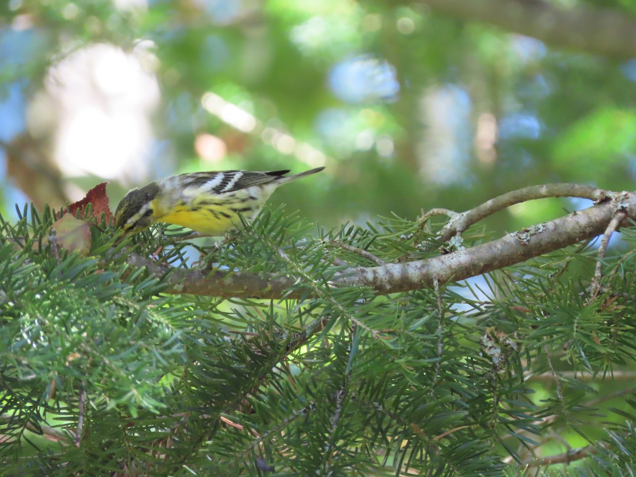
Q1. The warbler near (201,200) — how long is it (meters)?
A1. It's about 0.113 meters long.

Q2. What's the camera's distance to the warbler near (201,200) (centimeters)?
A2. Estimated at 47.5 centimeters.

